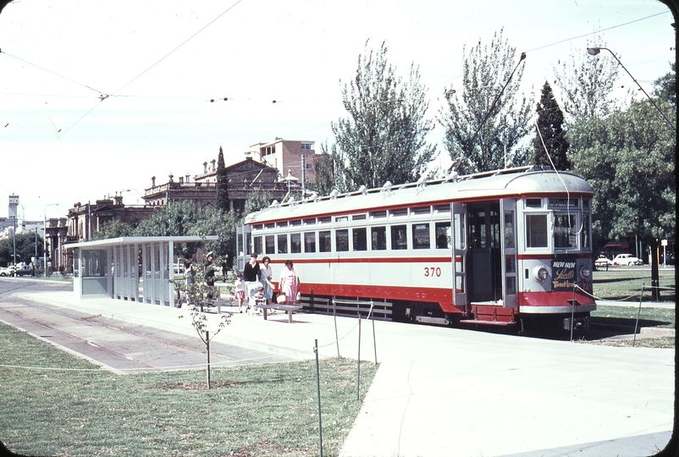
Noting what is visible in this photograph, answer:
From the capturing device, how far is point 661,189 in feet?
85.5

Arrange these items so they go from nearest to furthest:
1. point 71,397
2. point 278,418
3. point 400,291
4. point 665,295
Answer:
point 278,418 → point 71,397 → point 400,291 → point 665,295

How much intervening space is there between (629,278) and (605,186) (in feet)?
69.2

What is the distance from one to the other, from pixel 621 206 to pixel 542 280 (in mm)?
11505

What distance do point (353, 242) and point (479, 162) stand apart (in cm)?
1212

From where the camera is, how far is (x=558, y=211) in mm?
16625

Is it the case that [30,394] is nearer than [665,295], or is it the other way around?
[30,394]

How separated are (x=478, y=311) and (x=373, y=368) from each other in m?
5.80

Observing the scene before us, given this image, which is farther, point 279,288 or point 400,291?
point 279,288

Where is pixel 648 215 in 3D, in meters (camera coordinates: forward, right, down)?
(26.23, 10.21, -0.43)

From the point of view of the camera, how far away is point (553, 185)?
16625 mm

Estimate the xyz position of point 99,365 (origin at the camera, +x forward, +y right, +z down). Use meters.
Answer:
(14.14, -4.28, 2.44)

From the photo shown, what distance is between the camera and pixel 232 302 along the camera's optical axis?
31.2 meters

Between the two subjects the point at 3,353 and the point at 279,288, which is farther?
the point at 279,288

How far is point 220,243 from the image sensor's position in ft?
191

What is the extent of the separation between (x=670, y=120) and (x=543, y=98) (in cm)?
2252

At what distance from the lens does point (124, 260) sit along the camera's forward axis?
110ft

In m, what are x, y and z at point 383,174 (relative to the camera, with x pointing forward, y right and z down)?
(32.72, 1.83, -2.22)

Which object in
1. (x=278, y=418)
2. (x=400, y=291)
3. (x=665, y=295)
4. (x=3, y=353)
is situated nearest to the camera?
(x=278, y=418)

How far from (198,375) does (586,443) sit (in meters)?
6.75

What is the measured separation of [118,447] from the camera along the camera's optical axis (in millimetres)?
7523

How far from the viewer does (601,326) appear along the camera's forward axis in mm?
18531

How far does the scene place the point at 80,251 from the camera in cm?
3619
